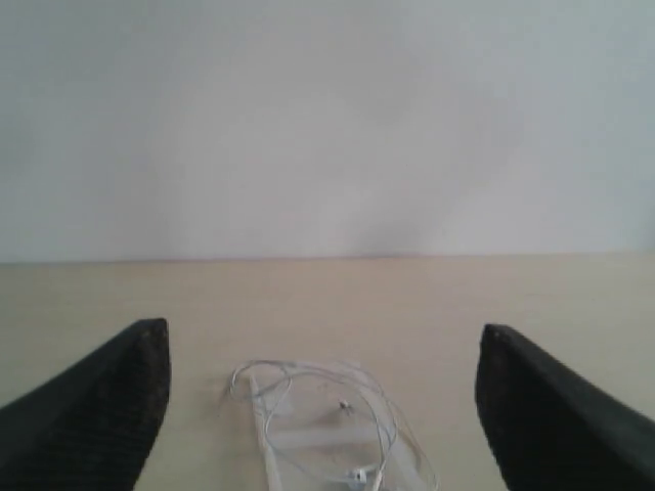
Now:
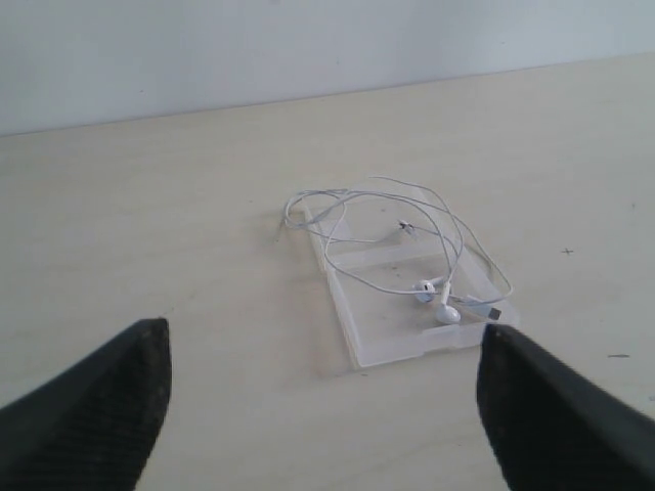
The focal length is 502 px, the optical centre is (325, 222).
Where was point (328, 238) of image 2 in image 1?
[270, 413]
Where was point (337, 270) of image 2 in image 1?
[274, 450]
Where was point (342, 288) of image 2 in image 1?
[278, 470]
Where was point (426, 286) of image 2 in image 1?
[358, 475]
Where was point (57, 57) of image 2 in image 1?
[42, 206]
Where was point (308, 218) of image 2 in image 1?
[254, 389]
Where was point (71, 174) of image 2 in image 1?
[26, 317]
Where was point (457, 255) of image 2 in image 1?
[391, 442]
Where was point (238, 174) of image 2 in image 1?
[192, 334]
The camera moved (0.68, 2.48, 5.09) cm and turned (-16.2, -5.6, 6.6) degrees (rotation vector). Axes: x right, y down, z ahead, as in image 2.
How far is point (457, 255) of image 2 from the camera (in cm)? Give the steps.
Same point in image 1: (391, 442)
Lens distortion: small
Without the rotation = (391, 442) rotated by (16.2, 5.6, -6.6) degrees = (451, 279)
Disparity in y = 279 − 255 = 24 px
Pixels from centre = 279 − 222 = 57 px
Depth = (focal length × move down − pixels from centre × move ahead) / disparity = (502 × 2.48 − 57 × 5.09) / 24 = (1244.96 − 290.13) / 24 = 954.83 / 24 = 39.8 cm
